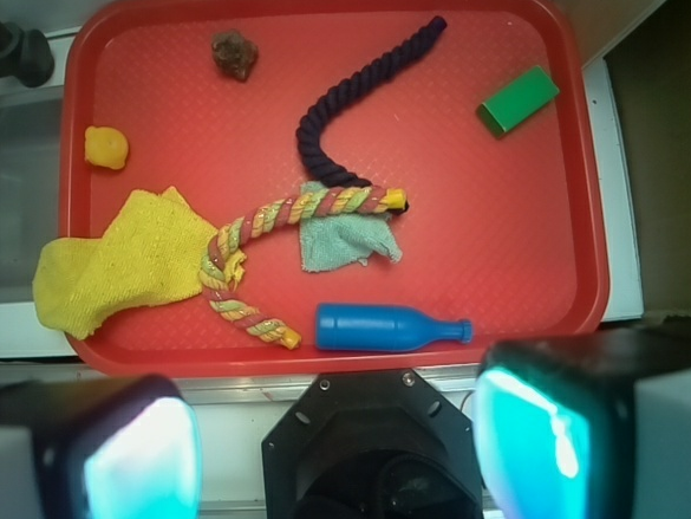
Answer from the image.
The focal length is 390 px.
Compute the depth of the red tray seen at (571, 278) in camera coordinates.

0.305 m.

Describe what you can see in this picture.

A red tray holds two ropes, one dark and one multicoloured, along with a yellow cloth, a pale teal cloth, a blue bottle-shaped object and a green block. There is also a small yellow object and a small brown lump. Dark gripper parts with bright cyan areas show at the bottom of the view.

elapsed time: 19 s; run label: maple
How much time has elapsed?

The elapsed time is 19 seconds.

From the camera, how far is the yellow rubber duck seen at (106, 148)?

0.297 m.

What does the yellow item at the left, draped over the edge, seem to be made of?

Soft fabric

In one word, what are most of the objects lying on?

Tray

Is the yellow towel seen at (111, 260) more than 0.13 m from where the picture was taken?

Yes.

